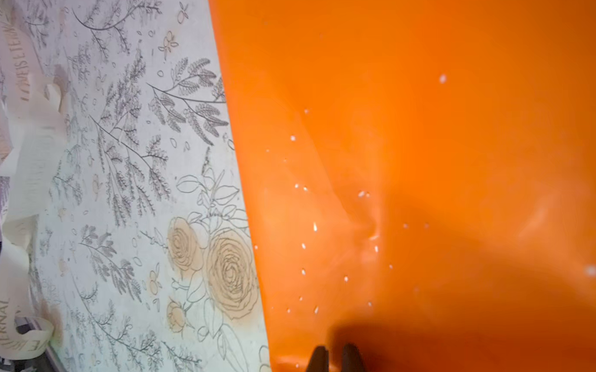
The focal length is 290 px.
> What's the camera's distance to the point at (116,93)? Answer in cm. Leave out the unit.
21.1
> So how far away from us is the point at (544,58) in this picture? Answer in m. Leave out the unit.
0.050
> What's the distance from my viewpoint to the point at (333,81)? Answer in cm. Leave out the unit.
8.1
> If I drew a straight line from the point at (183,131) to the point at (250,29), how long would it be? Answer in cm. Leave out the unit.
7.2
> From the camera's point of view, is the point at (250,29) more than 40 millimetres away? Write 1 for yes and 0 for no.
1
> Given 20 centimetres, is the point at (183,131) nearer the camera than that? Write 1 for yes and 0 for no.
1
